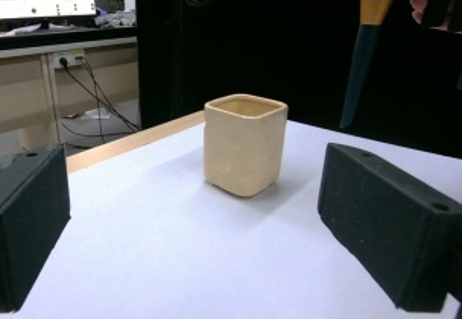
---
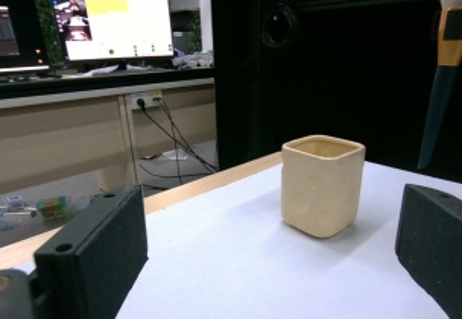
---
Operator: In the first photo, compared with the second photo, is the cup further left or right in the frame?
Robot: Left
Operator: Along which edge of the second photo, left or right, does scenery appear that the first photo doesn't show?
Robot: Left
